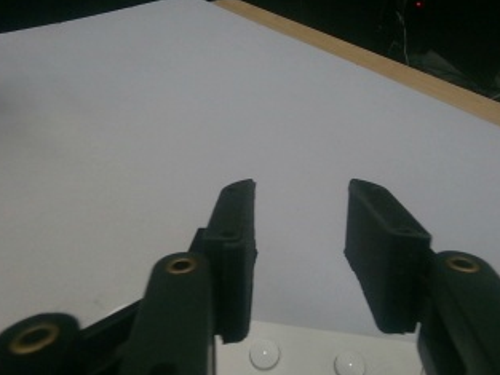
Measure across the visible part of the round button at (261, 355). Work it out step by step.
Physical size ≈ 1.4 cm
Endpoints: (250, 355), (278, 355)
Size in pixels = 278 − 250 = 28 px
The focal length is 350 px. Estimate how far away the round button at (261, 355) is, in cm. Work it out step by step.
Depth = focal length × physical size / size in pixels = 350 × 1.4 / 28 = 17.5 cm
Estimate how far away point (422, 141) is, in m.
0.355
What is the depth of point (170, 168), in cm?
30.9
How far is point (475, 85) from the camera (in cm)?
162.7
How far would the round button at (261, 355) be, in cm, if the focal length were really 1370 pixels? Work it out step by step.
Depth = focal length × physical size / size in pixels = 1370 × 1.4 / 28 = 68.5 cm
